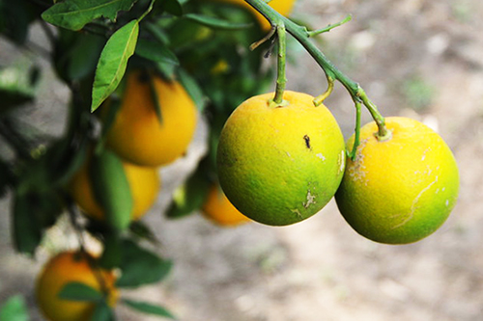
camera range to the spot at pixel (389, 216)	55.0 cm
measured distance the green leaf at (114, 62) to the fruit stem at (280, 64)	9.1 cm
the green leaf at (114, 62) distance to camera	50.9 cm
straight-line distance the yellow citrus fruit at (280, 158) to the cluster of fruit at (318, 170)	2.3 cm
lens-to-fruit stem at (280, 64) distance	51.6 cm
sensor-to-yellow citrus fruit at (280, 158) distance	52.2 cm
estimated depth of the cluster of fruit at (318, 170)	52.7 cm
